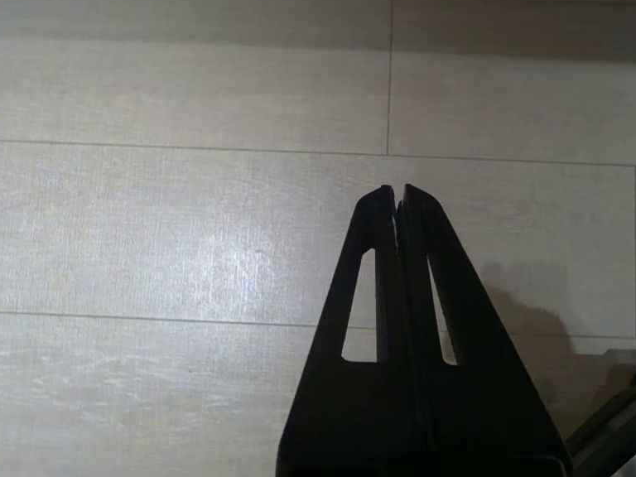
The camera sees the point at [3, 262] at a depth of 62.6 cm.
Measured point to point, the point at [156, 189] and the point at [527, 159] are 42.0 cm apart.
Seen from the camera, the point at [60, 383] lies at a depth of 61.0 cm.
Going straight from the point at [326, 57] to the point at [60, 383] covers 46.8 cm.
